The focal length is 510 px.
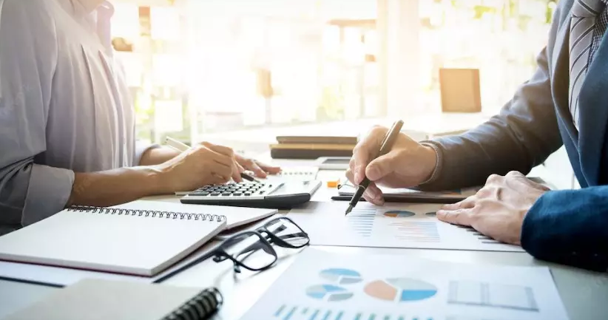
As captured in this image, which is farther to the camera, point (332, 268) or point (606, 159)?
point (606, 159)

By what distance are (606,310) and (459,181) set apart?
1.84 ft

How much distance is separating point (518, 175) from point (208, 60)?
1.55m

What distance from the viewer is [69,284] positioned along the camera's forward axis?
50 centimetres

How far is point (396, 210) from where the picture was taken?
867 mm

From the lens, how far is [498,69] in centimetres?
213

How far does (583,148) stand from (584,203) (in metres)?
0.25

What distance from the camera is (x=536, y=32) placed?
2066 mm

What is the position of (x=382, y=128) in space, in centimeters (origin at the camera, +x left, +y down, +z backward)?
(-16, -6, -103)

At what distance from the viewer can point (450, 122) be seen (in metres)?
2.01

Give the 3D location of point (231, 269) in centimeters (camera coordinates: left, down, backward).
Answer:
(8, 12, -58)

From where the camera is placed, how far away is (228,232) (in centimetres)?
72

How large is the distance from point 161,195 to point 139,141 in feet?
2.39

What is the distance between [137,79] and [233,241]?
158cm

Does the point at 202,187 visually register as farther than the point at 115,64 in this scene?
No

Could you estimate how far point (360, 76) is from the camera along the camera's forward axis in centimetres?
221

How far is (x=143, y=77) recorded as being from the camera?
6.70 feet

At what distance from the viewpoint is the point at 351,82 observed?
220 cm

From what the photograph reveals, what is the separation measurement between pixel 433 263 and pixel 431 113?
5.80 ft

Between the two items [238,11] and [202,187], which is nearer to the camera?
[202,187]

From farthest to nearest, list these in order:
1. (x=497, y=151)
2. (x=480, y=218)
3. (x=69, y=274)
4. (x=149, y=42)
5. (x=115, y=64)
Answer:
1. (x=149, y=42)
2. (x=115, y=64)
3. (x=497, y=151)
4. (x=480, y=218)
5. (x=69, y=274)

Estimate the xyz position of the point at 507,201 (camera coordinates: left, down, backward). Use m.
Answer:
(-0.29, 0.06, -0.74)

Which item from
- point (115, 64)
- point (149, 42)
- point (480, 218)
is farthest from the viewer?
point (149, 42)
